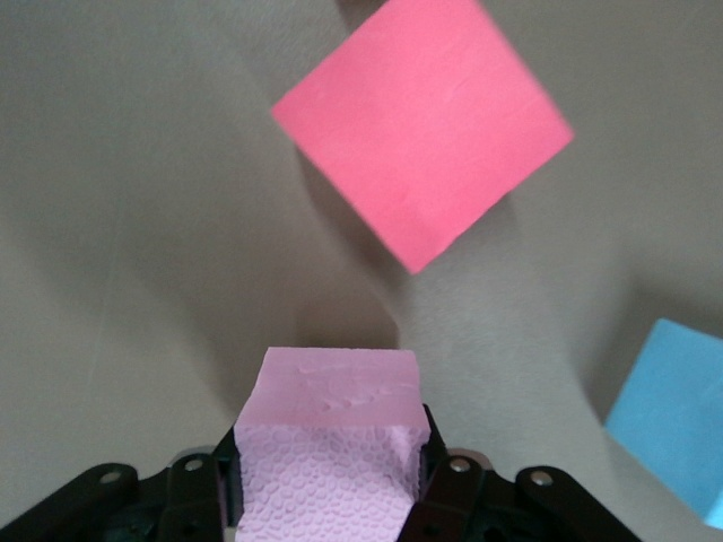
What distance is the loose red block near (420,128) from the camera at? Measure in cm. Return JSON.
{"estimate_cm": 11.8}

Estimate how far from the lens the pale pink block near (334,442) is. Measure in cm. Return JSON.
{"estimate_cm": 13.2}

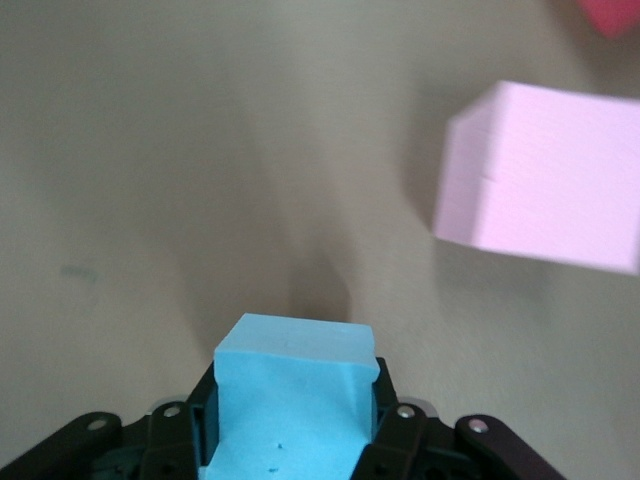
What distance is the surface at (390,105) from the camera at? Measure in cm. Return JSON.
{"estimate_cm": 19.7}

Estimate how far from the lens the pink cube near (544,179) is. Measure in cm. Return JSON.
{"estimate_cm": 13.8}

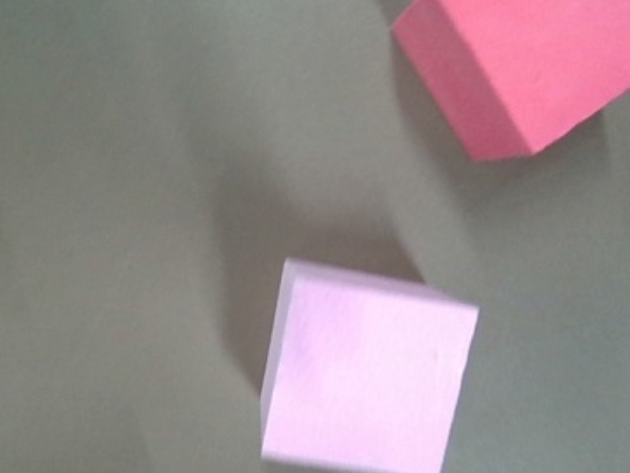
What distance is the pink foam cube near (370,368) from the camera at? Measure in cm. Return JSON.
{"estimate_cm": 21.3}

Estimate how far from the lens the surface at (427,180) is. Measure in cm. Return JSON.
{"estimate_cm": 27.3}

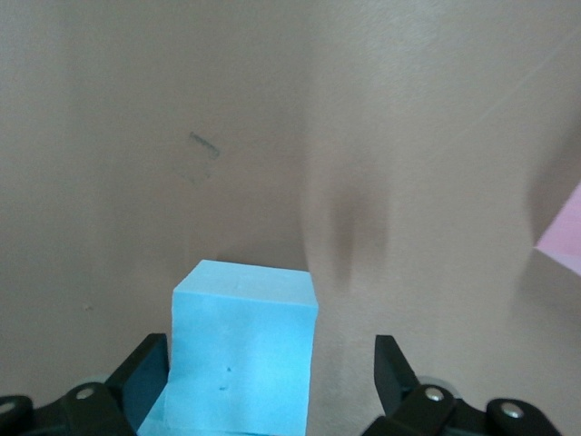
What distance is the blue block near (243,351) from the camera at? Measure in cm. Return JSON.
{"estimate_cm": 14.0}

Estimate how far from the lens the surface at (437,79) is. Measure in cm. Return JSON.
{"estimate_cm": 18.7}

